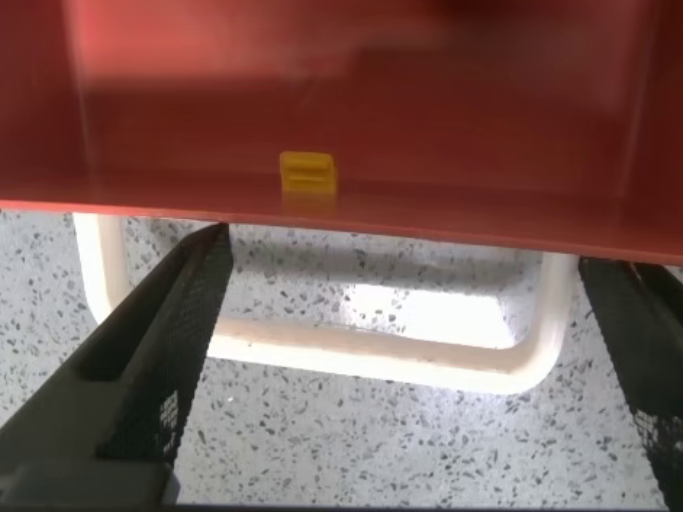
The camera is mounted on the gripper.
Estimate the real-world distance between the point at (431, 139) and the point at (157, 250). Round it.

12 centimeters

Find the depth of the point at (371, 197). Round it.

12 centimeters

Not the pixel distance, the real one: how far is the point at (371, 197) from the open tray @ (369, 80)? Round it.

4 centimeters

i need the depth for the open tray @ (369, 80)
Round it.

14 centimeters

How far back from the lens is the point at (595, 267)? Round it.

10 centimeters

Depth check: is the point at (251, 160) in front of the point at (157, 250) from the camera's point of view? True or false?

True

